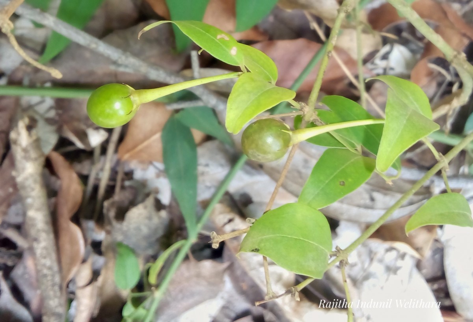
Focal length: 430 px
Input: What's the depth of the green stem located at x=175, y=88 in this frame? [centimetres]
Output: about 8.6 cm
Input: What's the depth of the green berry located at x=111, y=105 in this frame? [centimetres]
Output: about 8.7 cm
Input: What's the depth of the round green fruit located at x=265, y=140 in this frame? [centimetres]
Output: about 8.9 cm
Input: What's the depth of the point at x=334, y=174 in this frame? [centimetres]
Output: about 11.2 cm
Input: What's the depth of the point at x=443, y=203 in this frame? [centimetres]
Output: about 11.0 cm
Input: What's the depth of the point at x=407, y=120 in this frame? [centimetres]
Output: about 9.3 cm
